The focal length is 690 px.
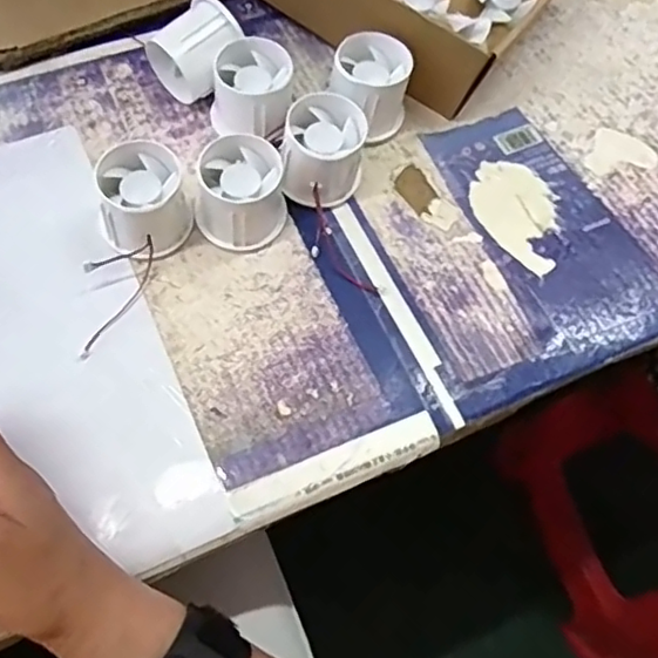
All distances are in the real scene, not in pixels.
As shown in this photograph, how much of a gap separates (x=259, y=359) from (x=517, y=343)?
0.156m

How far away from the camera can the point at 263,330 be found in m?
0.411

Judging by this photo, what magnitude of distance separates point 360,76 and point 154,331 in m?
0.218

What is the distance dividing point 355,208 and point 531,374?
0.151 metres

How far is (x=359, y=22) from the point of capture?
1.546 feet

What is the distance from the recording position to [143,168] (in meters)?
0.402

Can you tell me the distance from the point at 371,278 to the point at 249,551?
0.196 metres

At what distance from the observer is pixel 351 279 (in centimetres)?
43.0

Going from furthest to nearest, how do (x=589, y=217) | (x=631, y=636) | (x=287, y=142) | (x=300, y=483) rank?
(x=631, y=636) > (x=589, y=217) > (x=287, y=142) > (x=300, y=483)

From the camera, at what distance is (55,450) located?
36.7cm

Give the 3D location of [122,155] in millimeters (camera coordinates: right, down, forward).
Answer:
(-123, -104, 395)

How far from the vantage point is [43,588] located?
282 mm

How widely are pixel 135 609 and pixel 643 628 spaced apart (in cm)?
82.2

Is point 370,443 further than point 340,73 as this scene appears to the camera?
No

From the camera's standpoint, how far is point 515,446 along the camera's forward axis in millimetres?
1052

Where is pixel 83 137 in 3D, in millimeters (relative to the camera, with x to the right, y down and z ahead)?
(-169, -132, 453)

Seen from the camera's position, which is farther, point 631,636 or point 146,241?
point 631,636

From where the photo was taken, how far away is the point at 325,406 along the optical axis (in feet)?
1.294

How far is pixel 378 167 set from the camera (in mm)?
469

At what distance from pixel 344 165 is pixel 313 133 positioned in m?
0.029

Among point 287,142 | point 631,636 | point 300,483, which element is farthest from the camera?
point 631,636

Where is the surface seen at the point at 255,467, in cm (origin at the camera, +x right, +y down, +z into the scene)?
(-4.1, 7.5, 37.7)
